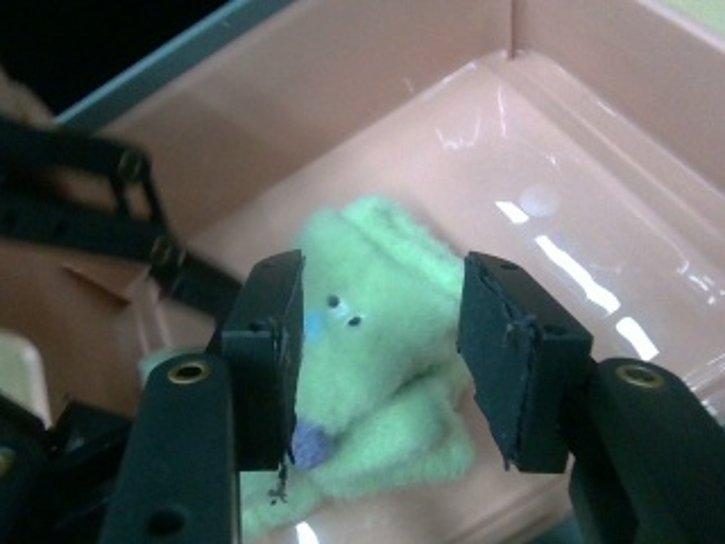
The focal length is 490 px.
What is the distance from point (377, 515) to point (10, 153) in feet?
0.512

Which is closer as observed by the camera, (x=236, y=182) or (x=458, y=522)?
(x=458, y=522)

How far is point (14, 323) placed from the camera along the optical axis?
0.580 ft

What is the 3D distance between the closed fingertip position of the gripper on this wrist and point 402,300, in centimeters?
4.2

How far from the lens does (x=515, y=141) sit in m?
0.223

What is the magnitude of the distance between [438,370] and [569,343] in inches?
3.23

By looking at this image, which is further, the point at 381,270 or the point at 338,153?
the point at 338,153

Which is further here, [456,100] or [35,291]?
[456,100]

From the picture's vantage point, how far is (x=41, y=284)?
19.8 cm

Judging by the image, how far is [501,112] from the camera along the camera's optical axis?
231 millimetres

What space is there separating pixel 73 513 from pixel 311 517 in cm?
13.6

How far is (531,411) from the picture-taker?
77 mm

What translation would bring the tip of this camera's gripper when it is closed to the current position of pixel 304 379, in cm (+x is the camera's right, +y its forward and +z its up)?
(-2.0, 3.4, -2.6)

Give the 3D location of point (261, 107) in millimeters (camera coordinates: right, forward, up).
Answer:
(-44, 210, 71)

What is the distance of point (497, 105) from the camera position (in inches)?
9.18

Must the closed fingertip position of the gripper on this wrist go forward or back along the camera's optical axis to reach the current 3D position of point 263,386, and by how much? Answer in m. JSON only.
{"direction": "back", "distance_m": 0.041}

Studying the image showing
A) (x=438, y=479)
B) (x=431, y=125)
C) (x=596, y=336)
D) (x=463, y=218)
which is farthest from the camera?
(x=431, y=125)

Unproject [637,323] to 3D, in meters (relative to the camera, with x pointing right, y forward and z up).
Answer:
(0.098, 0.180, -0.018)

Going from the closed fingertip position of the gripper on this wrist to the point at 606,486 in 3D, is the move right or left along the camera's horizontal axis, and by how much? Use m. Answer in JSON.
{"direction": "right", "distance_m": 0.029}

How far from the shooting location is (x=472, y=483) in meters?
0.171

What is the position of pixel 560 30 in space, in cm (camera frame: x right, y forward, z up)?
(8.6, 21.8, 10.5)

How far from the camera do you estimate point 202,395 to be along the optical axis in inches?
2.48

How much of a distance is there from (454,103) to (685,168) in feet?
0.330

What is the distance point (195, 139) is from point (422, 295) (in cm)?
12.2

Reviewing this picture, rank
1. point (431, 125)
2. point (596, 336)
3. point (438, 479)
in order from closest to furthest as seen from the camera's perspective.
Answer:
1. point (438, 479)
2. point (596, 336)
3. point (431, 125)

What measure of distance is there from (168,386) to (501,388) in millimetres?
54

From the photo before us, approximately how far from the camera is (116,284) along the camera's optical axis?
23.2 cm
